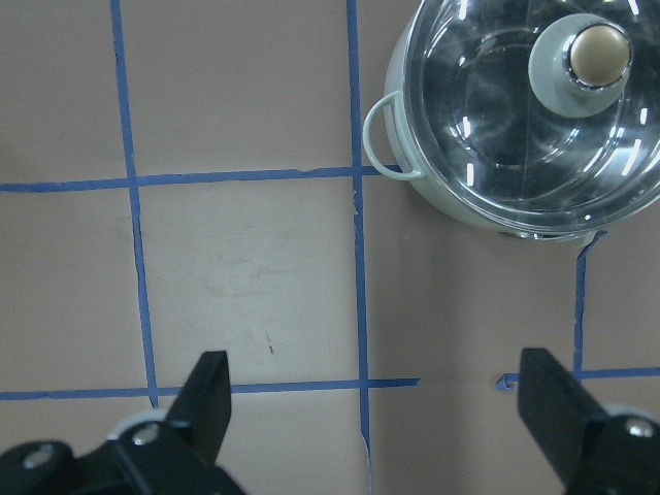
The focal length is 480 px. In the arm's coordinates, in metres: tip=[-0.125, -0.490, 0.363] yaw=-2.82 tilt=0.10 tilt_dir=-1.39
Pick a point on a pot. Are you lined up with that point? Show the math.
Pot: pixel (519, 105)
Spot straight below the gripper: (352, 244)
Gap right in the image ~ 0.157 m
Gap up in the image ~ 0.135 m
Image right, in the arm's axes = (cos(yaw), sin(yaw)) = (cos(-2.82), sin(-2.82)) = (-0.949, -0.316)
Image up, in the arm's axes = (-sin(yaw), cos(yaw)) = (0.316, -0.949)
Move = gap right * image right + gap up * image up = 0.157 * (-0.949, -0.316) + 0.135 * (0.316, -0.949) = (-0.106, -0.178) m
New position = tip + move = (-0.125, -0.490) + (-0.106, -0.178) = (-0.231, -0.668) m
Distance to move = sqrt((-0.106)**2 + (-0.178)**2) = 0.207 m
Lined up (within 0.02 m)? 0.207 >= 0.02, so no
